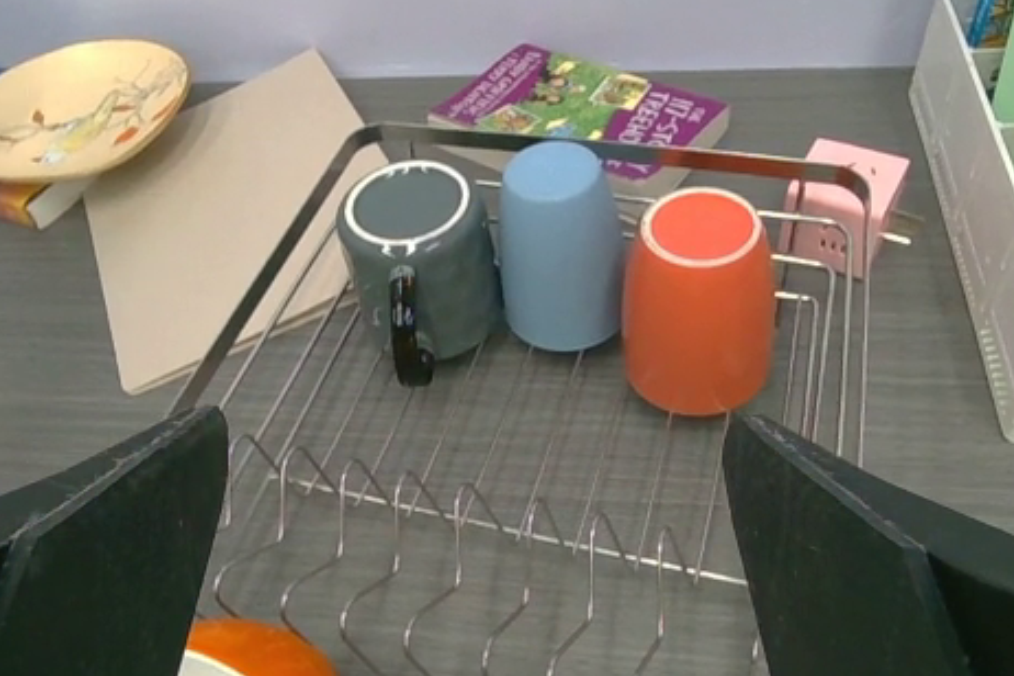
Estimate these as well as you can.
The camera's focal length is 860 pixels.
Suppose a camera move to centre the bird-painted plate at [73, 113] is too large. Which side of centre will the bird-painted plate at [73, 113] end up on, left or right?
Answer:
right
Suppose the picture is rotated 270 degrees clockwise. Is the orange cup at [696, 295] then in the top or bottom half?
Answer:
top
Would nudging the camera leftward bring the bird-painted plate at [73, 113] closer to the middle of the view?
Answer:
yes
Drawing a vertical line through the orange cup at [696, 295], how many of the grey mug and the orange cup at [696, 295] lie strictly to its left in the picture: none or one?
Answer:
one
